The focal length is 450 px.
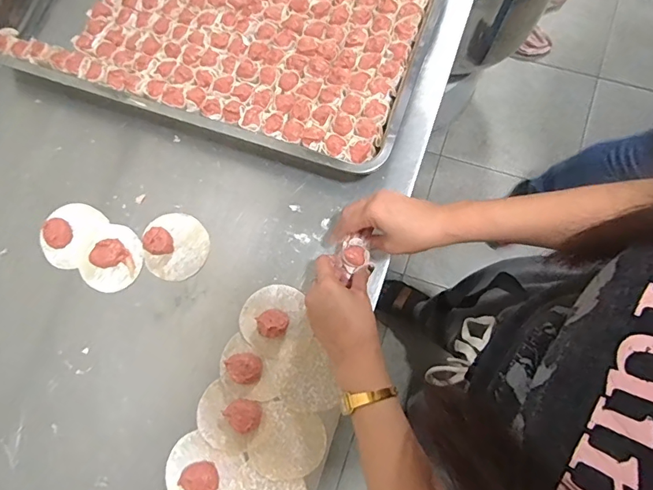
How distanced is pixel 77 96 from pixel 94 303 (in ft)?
0.938

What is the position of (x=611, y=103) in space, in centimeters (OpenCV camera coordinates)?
(88.6, -44.0, 140.7)

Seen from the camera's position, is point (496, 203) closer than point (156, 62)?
Yes

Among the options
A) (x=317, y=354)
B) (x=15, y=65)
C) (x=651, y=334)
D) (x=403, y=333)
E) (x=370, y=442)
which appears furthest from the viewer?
(x=403, y=333)

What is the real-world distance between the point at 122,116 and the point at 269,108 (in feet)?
0.682

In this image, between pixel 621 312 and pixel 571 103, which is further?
pixel 571 103

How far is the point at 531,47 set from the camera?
4.784ft

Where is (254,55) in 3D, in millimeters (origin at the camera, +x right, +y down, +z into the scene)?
(-93, -245, 584)

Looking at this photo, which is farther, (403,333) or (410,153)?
(403,333)

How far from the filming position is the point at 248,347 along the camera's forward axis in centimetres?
52.8

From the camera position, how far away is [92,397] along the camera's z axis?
52.8 centimetres

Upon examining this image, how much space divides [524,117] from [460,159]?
0.835ft

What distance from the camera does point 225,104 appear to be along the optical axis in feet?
1.860

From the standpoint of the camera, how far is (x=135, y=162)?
0.591 meters

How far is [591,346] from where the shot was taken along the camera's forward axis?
0.213m

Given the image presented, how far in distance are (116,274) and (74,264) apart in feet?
0.187

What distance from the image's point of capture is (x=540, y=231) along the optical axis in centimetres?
40.2

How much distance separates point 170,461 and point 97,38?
0.544 metres

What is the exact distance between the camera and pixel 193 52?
0.587 meters

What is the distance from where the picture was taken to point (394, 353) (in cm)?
129.4

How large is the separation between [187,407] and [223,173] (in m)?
0.286

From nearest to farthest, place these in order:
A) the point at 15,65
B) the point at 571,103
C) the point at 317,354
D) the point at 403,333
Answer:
1. the point at 317,354
2. the point at 15,65
3. the point at 403,333
4. the point at 571,103

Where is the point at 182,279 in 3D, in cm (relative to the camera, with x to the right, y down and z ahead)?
(-17.6, 4.2, 55.3)
